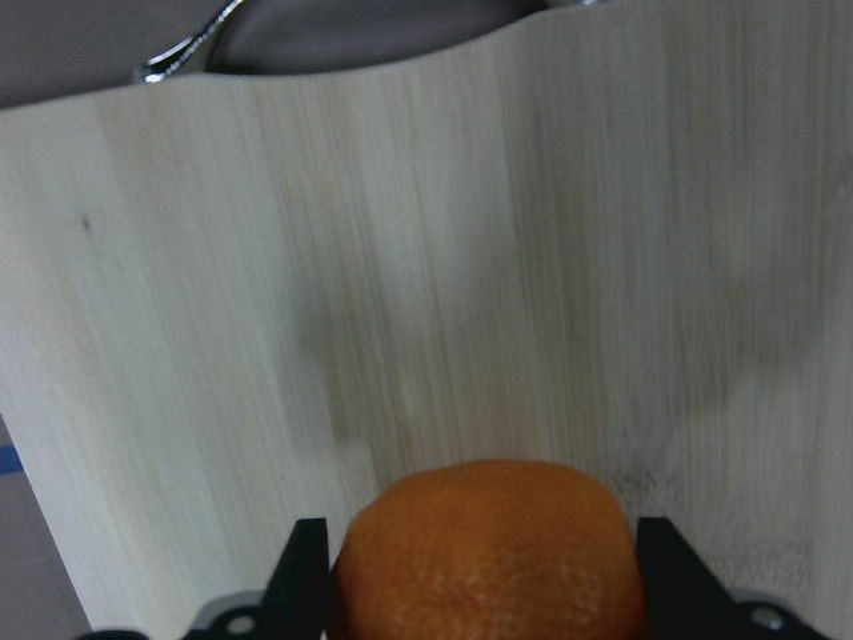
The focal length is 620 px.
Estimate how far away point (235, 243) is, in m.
0.15
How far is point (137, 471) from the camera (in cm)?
17.4
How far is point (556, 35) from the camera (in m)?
0.14
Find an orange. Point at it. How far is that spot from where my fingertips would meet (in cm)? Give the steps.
Where the fingertips would meet: pixel (478, 544), depth ≈ 16.0 cm
Orange: pixel (487, 550), depth ≈ 11.1 cm
Forward = object depth - fingertip depth = 11.1 - 16.0 = -4.9 cm
Right of the fingertips ≈ -0.2 cm
Down from the fingertips ≈ -1.6 cm
Total distance = sqrt(forward^2 + right^2 + down^2) = sqrt((-4.9)^2 + (-0.2)^2 + (-1.6)^2) = 5.2 cm
